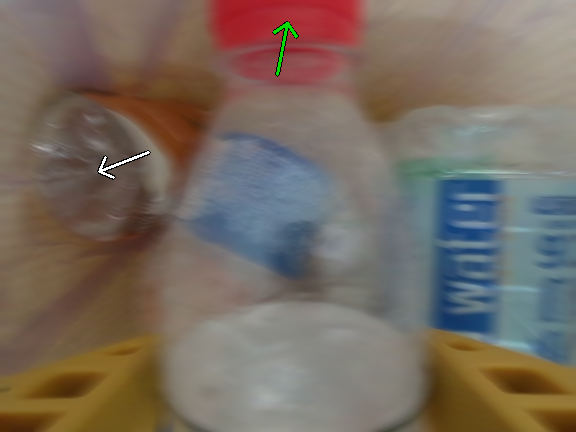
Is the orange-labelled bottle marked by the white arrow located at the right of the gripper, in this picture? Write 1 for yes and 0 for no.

0

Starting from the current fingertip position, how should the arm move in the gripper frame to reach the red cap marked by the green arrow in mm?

1 left / 76 up / 16 forward

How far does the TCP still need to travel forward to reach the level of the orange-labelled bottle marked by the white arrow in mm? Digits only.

59

